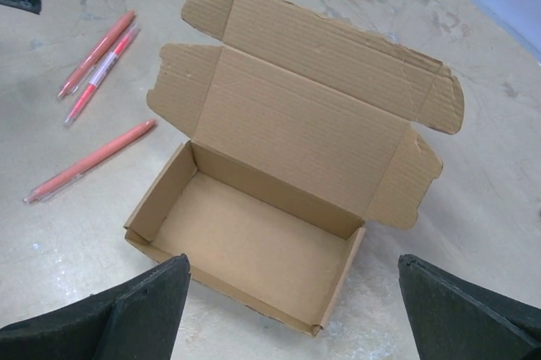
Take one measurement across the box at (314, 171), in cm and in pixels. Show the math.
Real size ≈ 24.6 cm
Edges: (147, 97), (416, 216)
Size in pixels = √((416 - 147)² + (216 - 97)²) = 294 px
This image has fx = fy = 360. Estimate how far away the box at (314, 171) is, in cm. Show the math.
Distance = focal length × real size / size in pixels = 360 × 24.6 / 294 = 30.1 cm
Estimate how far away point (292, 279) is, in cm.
33.5
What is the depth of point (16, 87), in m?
0.404
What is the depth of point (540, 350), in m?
0.062
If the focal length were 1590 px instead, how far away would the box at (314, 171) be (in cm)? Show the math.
Distance = focal length × real size / size in pixels = 1590 × 24.6 / 294 = 133.0 cm
